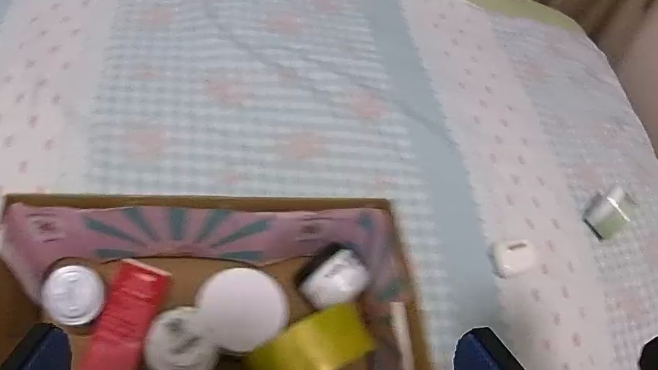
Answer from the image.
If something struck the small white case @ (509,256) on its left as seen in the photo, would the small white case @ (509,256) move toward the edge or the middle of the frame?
the edge
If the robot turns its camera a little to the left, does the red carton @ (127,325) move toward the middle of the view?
yes
